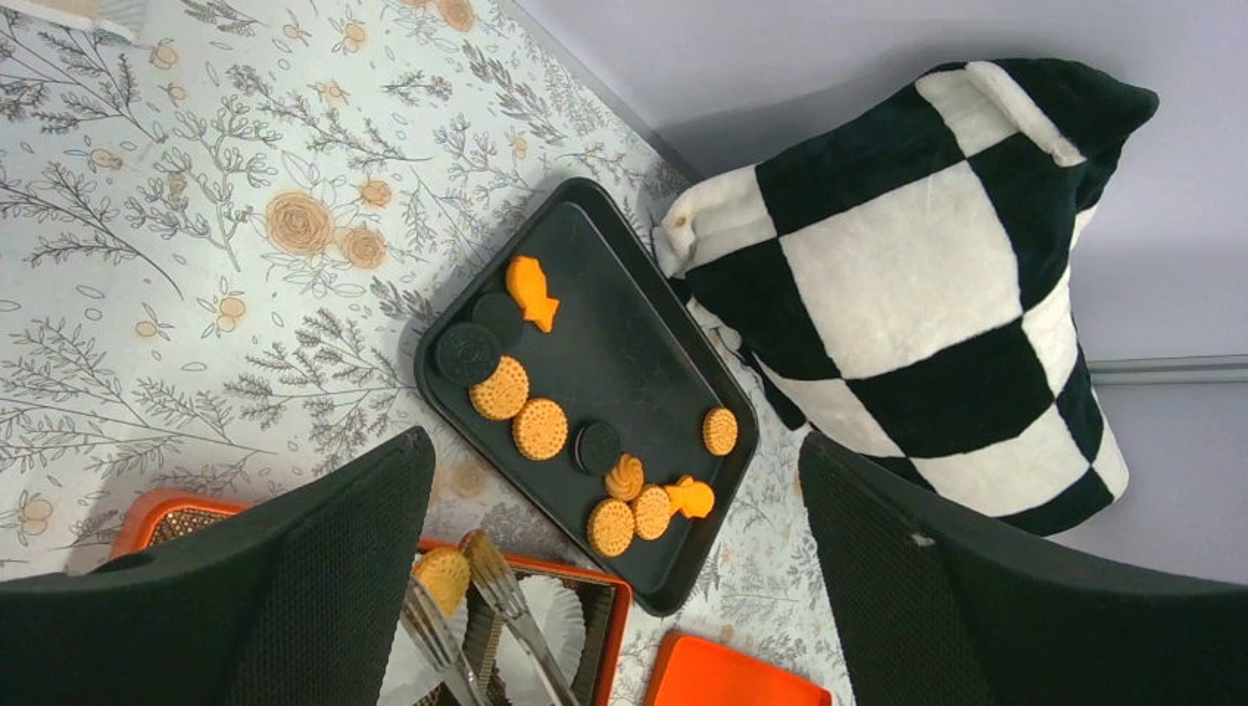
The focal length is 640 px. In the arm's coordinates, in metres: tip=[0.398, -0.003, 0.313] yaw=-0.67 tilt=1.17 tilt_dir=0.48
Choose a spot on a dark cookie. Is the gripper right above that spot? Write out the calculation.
Dark cookie: pixel (465, 352)
Where the gripper would land: (256, 438)
Offset right in the image ≈ 0.122 m
Offset up in the image ≈ 0.061 m
Image right, in the arm's axes = (cos(yaw), sin(yaw)) = (cos(-0.67), sin(-0.67)) = (0.784, -0.621)
Image up, in the arm's axes = (-sin(yaw), cos(yaw)) = (0.621, 0.784)
Move = offset right × image right + offset up × image up = 0.122 × (0.784, -0.621) + 0.061 × (0.621, 0.784) = (0.134, -0.028) m
New position = tip + move = (0.398, -0.003) + (0.134, -0.028) = (0.532, -0.031) m
Distance to move = √(0.134² + (-0.028)²) = 0.137 m
Lined up (within 0.02 m)? 0.137 ≥ 0.02, so no
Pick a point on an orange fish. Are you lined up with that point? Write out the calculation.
Orange fish: pixel (526, 278)
Where the gripper would land: (256, 438)
Offset right in the image ≈ 0.172 m
Offset up in the image ≈ 0.122 m
Image right, in the arm's axes = (cos(yaw), sin(yaw)) = (cos(-0.67), sin(-0.67)) = (0.784, -0.621)
Image up, in the arm's axes = (-sin(yaw), cos(yaw)) = (0.621, 0.784)
Move = offset right × image right + offset up × image up = 0.172 × (0.784, -0.621) + 0.122 × (0.621, 0.784) = (0.211, -0.011) m
New position = tip + move = (0.398, -0.003) + (0.211, -0.011) = (0.609, -0.014) m
Distance to move = √(0.211² + (-0.011)²) = 0.211 m
Lined up (within 0.02 m)? 0.211 ≥ 0.02, so no
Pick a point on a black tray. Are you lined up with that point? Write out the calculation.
Black tray: pixel (626, 364)
Where the gripper would land: (256, 438)
Offset right in the image ≈ 0.294 m
Offset up in the image ≈ 0.068 m
Image right, in the arm's axes = (cos(yaw), sin(yaw)) = (cos(-0.67), sin(-0.67)) = (0.784, -0.621)
Image up, in the arm's axes = (-sin(yaw), cos(yaw)) = (0.621, 0.784)
Move = offset right × image right + offset up × image up = 0.294 × (0.784, -0.621) + 0.068 × (0.621, 0.784) = (0.273, -0.129) m
New position = tip + move = (0.398, -0.003) + (0.273, -0.129) = (0.671, -0.132) m
Distance to move = √(0.273² + (-0.129)²) = 0.302 m
Lined up (within 0.02 m)? 0.302 ≥ 0.02, so no
